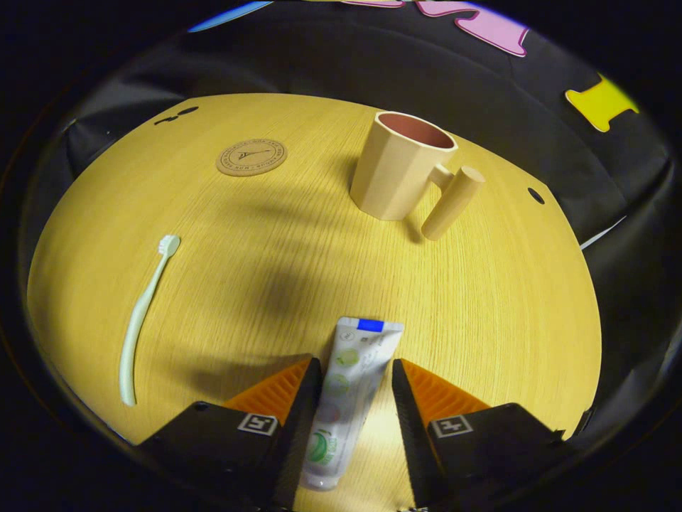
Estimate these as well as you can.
**Question:** What's the z-distance of the point at <550, 255> from the camera (centimeters)? Answer in a sentence.
**Answer:** The depth is 25.6 cm.

**Question:** What's the z-distance of the point at <396, 369> from the camera (centimeters)? Answer in a sentence.
**Answer:** The depth is 12.5 cm.

**Question:** What's the z-distance of the point at <321, 407> from the camera (centimeters)? Answer in a sentence.
**Answer:** The depth is 11.0 cm.

**Question:** What's the z-distance of the point at <428, 144> from the camera (centimeters)? Answer in a sentence.
**Answer:** The depth is 18.6 cm.

**Question:** What's the z-distance of the point at <253, 255> from the camera (centimeters)? Answer in a sentence.
**Answer:** The depth is 18.2 cm.

**Question:** What's the z-distance of the point at <426, 208> from the camera (centimeters)? Answer in a sentence.
**Answer:** The depth is 24.6 cm.

**Question:** What's the depth to the point at <283, 115> (centimeters)? Answer in a sentence.
**Answer:** I'd say 33.3 cm.

